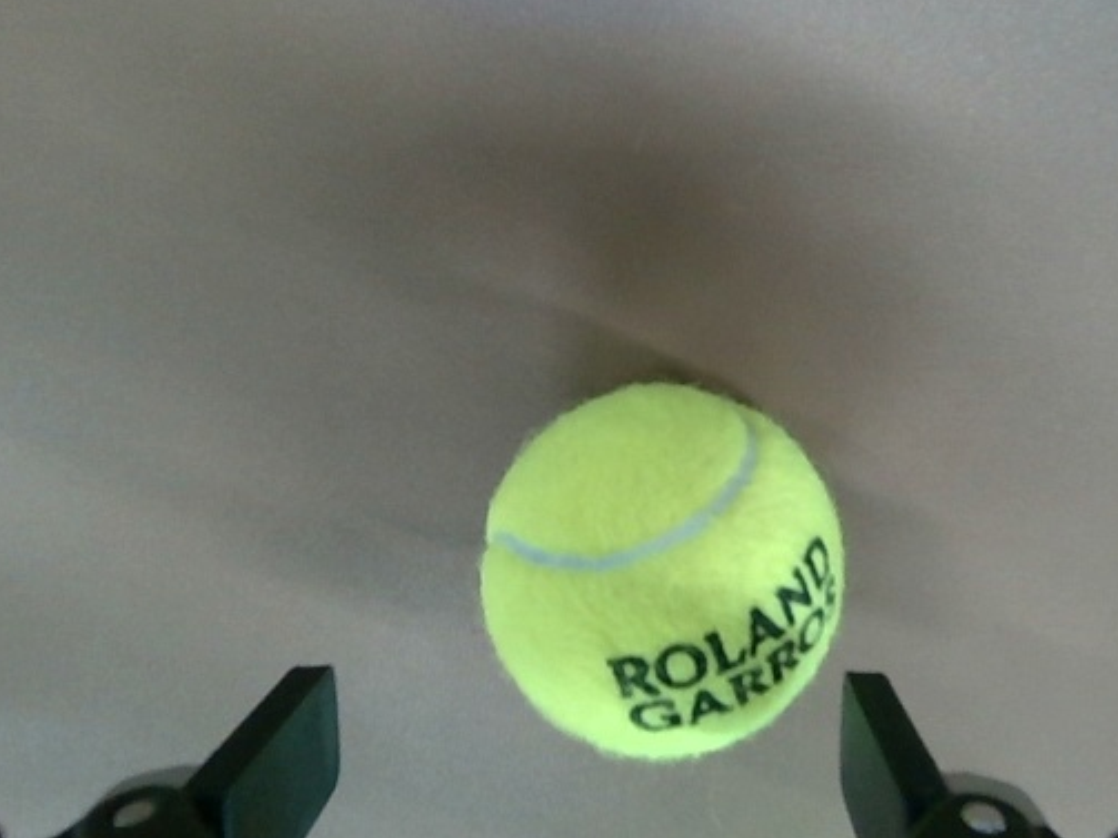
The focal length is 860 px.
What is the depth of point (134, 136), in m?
0.17
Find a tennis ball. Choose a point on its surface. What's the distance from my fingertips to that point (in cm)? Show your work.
Where the fingertips would meet: at (598, 692), depth ≈ 16.4 cm
Tennis ball: at (661, 565), depth ≈ 13.3 cm
Ahead = object depth − fingertip depth = 13.3 − 16.4 = -3.1 cm
Right of the fingertips ≈ 1.2 cm
Down from the fingertips ≈ -3.1 cm
Straight-line distance = √(ahead² + right² + down²) = √((-3.1)² + 1.2² + (-3.1)²) = 4.5 cm
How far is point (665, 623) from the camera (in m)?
0.13
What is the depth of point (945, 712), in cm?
21.8
